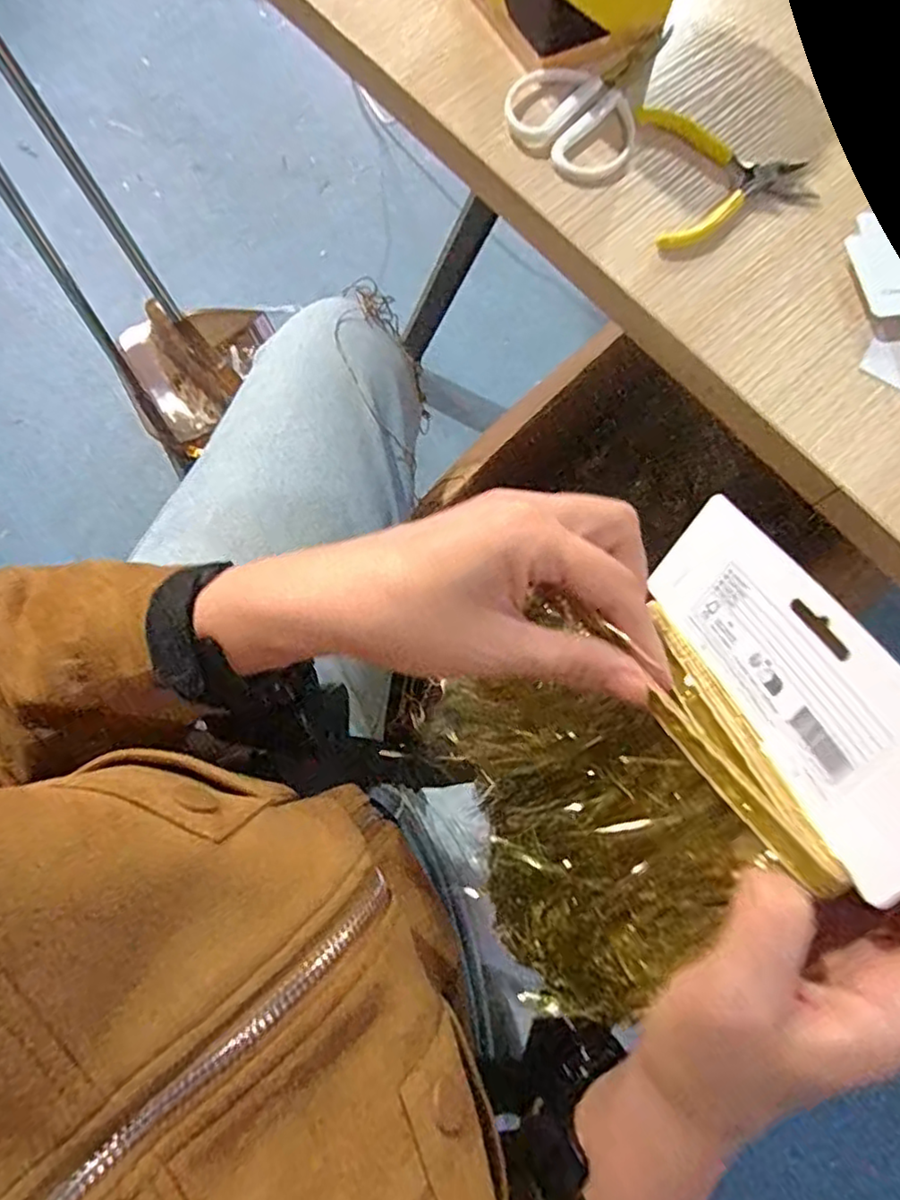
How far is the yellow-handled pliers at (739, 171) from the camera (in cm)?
39.8
